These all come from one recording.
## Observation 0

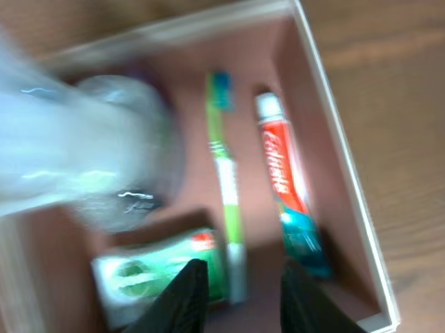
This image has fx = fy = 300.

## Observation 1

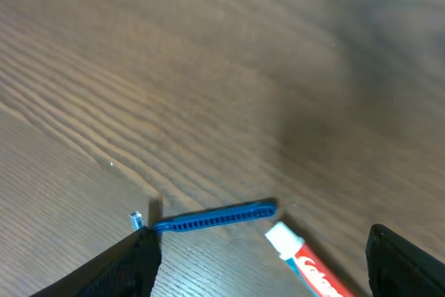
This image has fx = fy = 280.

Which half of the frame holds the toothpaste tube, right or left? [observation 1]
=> right
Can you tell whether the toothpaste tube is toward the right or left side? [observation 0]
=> right
